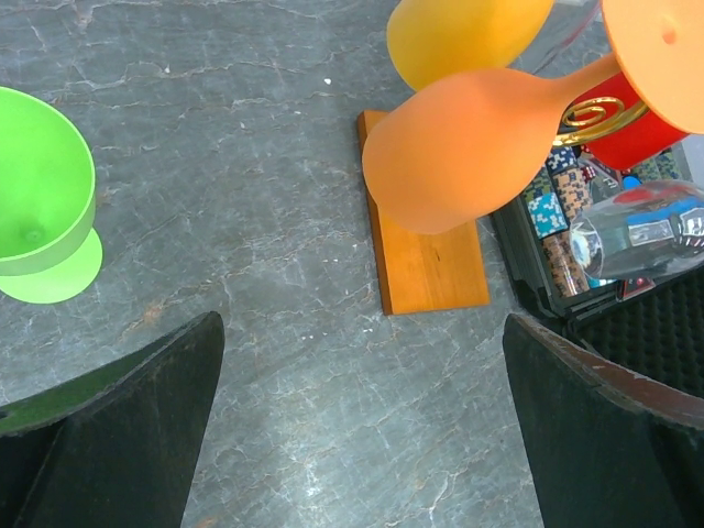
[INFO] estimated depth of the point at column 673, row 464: 2.5 in
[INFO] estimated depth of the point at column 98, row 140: 15.6 in
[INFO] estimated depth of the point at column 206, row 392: 5.3 in
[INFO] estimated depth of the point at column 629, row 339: 20.1 in
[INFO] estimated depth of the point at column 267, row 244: 17.2 in
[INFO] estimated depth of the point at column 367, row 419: 17.2 in
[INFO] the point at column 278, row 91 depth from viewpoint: 18.7 in
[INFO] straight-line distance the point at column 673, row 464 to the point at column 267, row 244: 15.5 in
